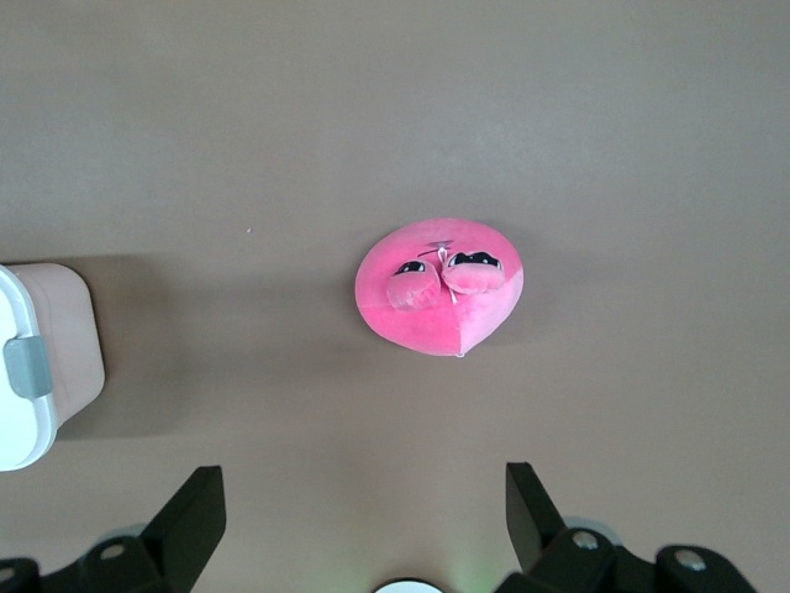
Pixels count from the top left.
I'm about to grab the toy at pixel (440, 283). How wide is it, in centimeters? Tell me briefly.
Best guess: 18.1 centimetres.
